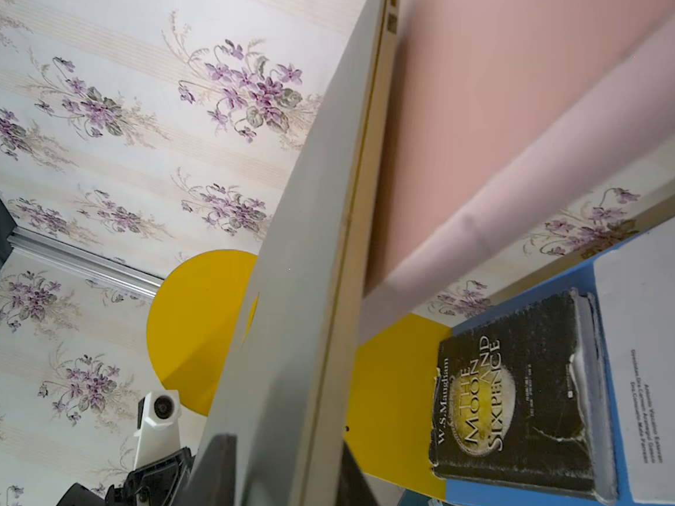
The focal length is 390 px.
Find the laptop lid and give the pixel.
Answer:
(318, 248)

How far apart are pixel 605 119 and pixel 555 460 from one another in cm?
37.0

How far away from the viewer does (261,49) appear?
1.136 feet

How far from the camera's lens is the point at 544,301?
40.5 centimetres

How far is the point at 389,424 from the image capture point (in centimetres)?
50.7

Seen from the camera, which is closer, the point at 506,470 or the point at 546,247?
the point at 506,470

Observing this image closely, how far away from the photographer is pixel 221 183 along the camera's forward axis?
51.7 centimetres

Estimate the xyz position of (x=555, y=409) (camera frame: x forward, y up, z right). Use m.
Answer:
(0.364, -0.119, 0.174)

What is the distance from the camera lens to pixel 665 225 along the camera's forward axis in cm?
29.8

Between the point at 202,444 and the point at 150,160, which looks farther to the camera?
the point at 150,160

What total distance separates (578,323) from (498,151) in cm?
35.2

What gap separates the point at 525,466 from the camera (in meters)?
0.377

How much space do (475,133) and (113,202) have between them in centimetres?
65.9

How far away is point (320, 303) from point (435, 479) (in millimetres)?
494

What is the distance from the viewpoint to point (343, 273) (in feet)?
0.264

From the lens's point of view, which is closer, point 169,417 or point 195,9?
point 195,9

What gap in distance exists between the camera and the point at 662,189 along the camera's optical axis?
1.276ft

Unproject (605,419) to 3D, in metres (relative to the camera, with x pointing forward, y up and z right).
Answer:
(0.339, -0.115, 0.195)
